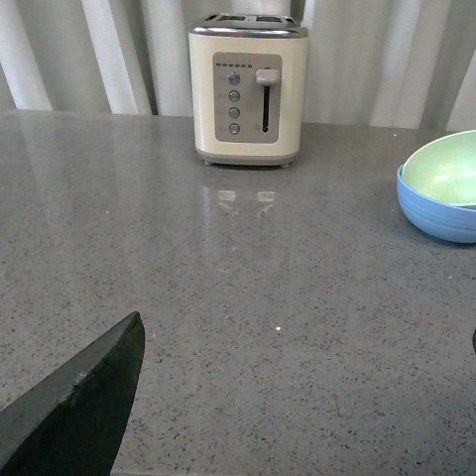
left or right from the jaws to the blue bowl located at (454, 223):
right
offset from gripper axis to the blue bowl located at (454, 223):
right 0.179m / down 0.112m
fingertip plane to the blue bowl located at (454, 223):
0.276m
